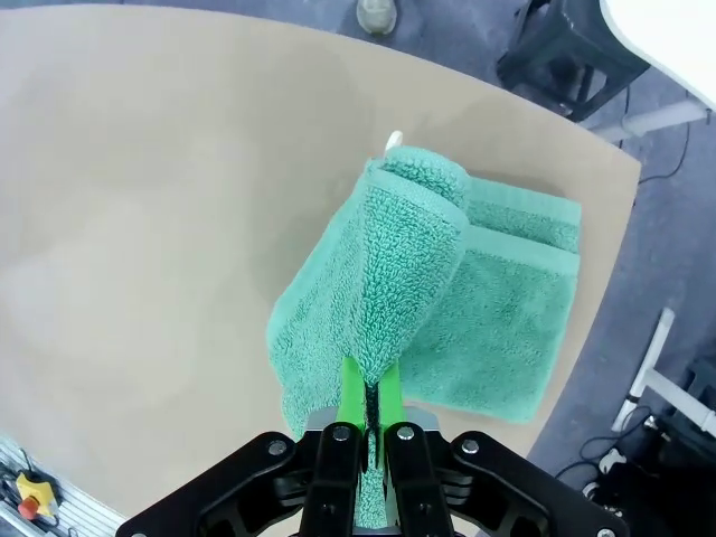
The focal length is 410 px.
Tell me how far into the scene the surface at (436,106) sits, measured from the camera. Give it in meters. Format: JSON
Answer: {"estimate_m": 0.313}
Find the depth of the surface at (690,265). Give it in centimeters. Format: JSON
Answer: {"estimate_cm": 115.0}
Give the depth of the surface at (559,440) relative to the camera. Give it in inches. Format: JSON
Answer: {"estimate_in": 51.0}
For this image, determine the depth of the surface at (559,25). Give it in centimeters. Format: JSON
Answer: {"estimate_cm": 70.9}
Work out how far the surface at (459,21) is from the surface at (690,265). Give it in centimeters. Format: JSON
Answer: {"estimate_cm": 119.2}
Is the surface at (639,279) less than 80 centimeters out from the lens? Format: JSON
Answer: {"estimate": false}
